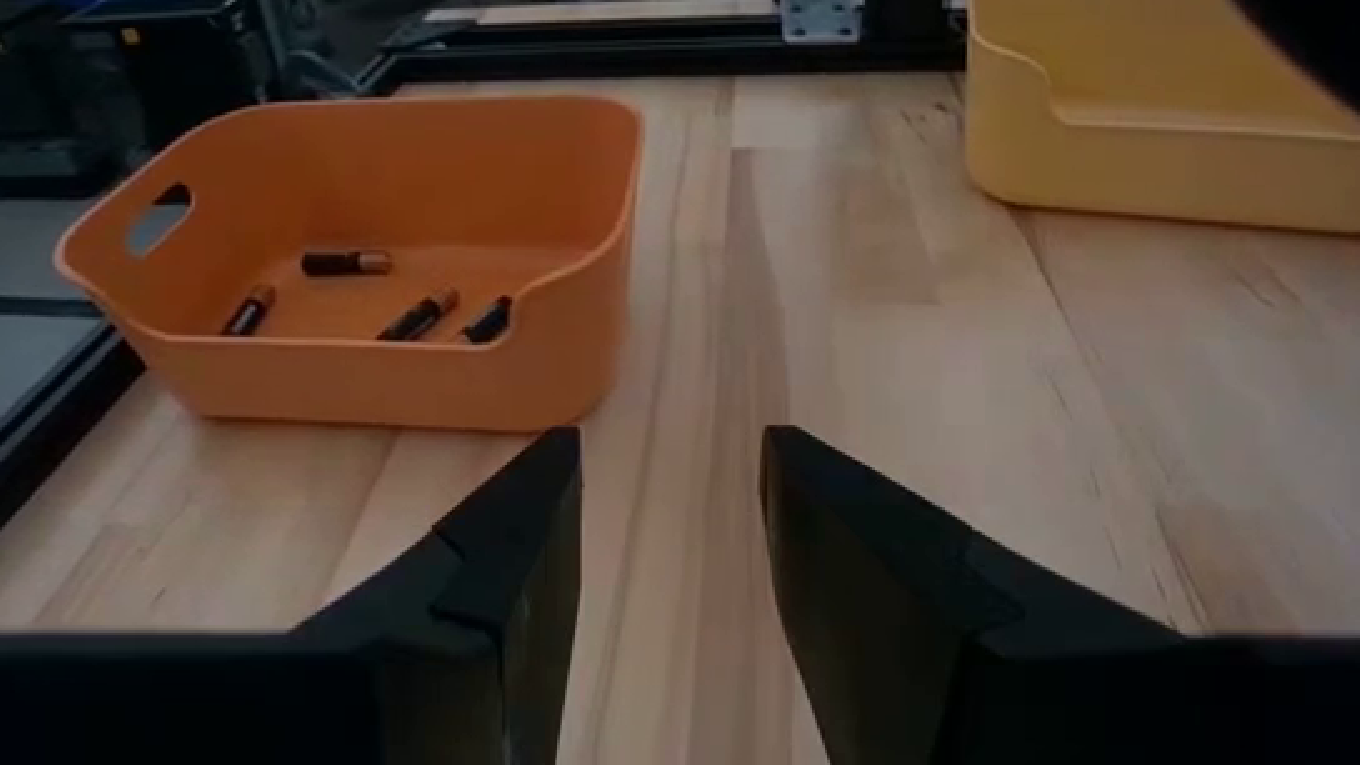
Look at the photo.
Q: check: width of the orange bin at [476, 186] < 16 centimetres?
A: No.
